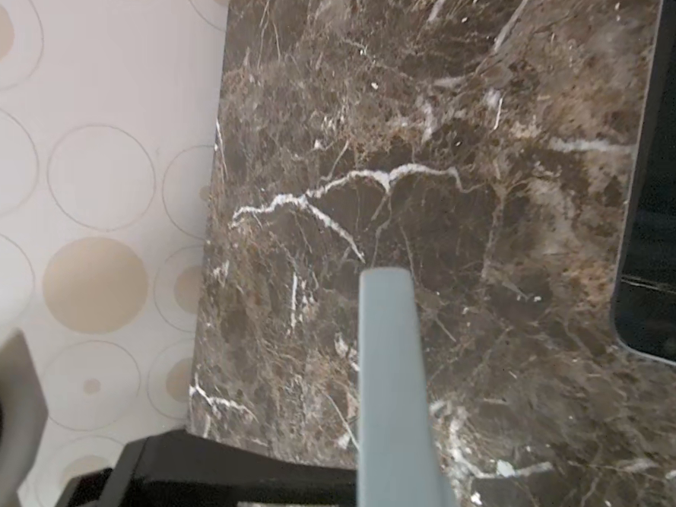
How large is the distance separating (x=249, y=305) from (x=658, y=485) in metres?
0.35

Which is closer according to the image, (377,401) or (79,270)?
(377,401)

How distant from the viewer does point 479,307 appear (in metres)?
0.23

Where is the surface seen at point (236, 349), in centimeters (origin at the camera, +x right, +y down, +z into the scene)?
(-9.2, 8.4, 47.3)

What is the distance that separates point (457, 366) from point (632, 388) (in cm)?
8.3

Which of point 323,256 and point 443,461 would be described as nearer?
point 443,461

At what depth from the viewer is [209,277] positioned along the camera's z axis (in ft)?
1.81

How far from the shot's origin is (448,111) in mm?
256

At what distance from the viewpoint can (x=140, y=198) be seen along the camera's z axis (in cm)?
59.1

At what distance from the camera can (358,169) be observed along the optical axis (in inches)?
12.67

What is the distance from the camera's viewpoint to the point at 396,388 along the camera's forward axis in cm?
7.3

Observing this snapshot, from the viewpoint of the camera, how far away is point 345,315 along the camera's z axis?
323 mm

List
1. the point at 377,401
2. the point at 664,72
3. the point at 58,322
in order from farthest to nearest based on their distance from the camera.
the point at 58,322 → the point at 664,72 → the point at 377,401

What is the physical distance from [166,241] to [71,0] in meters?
0.24

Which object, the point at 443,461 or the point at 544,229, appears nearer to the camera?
the point at 544,229

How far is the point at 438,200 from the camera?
0.845ft

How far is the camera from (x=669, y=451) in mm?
156

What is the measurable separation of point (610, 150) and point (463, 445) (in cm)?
13.4

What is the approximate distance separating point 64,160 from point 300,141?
0.979ft

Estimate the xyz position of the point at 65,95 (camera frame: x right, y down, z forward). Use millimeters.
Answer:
(-271, -145, 540)

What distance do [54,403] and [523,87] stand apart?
58.2cm

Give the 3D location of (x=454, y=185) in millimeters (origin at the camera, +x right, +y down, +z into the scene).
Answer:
(57, -30, 249)

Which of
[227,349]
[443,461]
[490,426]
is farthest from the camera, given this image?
[227,349]
